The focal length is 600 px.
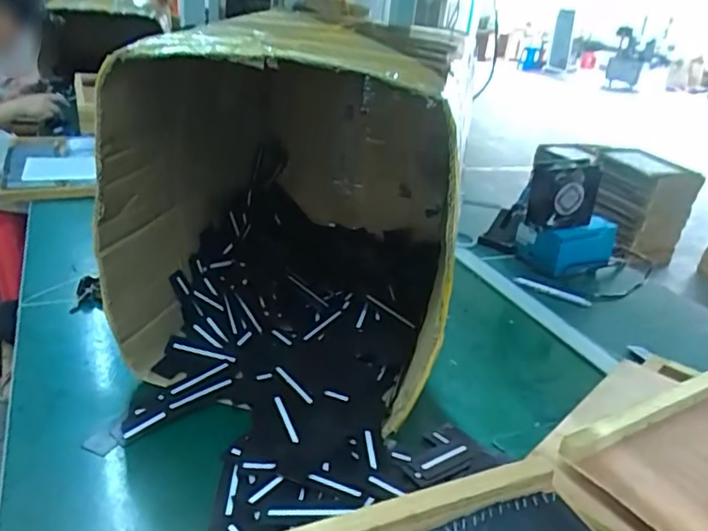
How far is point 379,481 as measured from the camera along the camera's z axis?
0.56 m

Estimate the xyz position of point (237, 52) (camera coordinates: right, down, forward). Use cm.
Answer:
(-9.4, -17.2, 48.5)

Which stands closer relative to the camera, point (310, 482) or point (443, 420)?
point (310, 482)

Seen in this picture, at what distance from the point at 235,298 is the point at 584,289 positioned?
62.4 centimetres

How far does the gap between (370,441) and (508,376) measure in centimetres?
28.9

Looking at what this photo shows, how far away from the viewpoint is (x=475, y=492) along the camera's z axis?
18.16 inches

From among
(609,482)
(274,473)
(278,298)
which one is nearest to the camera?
(609,482)

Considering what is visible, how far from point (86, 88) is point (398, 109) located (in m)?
1.05

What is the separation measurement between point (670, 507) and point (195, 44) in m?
0.57

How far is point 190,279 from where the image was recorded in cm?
78.3

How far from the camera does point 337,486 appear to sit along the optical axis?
562 millimetres

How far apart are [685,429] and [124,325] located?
619 millimetres

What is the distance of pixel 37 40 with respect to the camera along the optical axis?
1.62 m

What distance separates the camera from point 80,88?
1535 millimetres

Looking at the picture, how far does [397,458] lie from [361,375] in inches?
5.25

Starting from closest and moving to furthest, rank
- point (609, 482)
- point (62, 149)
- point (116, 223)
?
1. point (609, 482)
2. point (116, 223)
3. point (62, 149)

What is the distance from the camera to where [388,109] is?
0.82 metres

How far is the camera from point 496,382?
80.8 cm

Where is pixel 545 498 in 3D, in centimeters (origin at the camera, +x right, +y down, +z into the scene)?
(15.6, 19.0, 48.3)

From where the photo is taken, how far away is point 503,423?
711 mm

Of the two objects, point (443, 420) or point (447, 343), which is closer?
point (443, 420)

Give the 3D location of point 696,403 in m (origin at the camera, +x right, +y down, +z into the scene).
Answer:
(0.367, 0.148, 0.639)

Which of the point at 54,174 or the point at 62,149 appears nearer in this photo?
the point at 54,174
